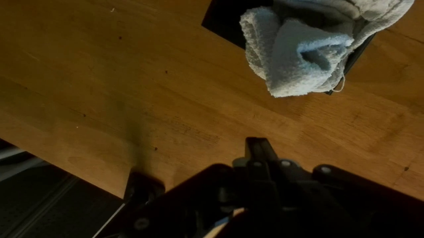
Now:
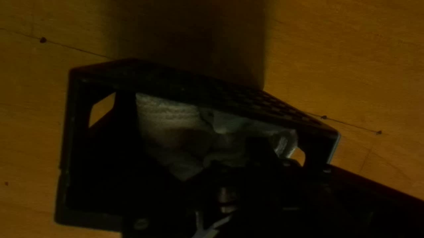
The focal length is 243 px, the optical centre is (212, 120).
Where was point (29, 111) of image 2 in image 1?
[192, 18]
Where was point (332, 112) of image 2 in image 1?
out of view
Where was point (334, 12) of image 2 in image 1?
out of view
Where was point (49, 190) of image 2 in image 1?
[191, 81]
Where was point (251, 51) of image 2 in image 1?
out of view
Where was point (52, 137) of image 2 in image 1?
[202, 40]
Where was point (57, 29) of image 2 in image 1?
out of view
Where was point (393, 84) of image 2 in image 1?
out of view
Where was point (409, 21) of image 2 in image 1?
out of view
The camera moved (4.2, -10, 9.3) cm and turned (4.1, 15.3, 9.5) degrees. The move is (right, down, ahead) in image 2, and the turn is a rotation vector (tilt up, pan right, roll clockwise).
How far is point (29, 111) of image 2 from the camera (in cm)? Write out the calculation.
Match in image 1: (192, 18)
Lens distortion: small
Without the rotation = (192, 18) rotated by (-4.1, -15.3, -9.5) degrees = (109, 42)
Shift in x = 109 - 29 = 80 px
Pixels from centre = 109 - 212 = -103 px
Depth = (focal length * move right - pixels from centre * move ahead) / shift = (243 * 4.2 - (-103) * 9.3) / 80 = (1020.6 - (-957.9)) / 80 = 1978.5 / 80 = 24.7 cm
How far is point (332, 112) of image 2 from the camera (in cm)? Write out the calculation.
Match in image 1: out of view, so can't triangulate
Depth ~ 26.3 cm
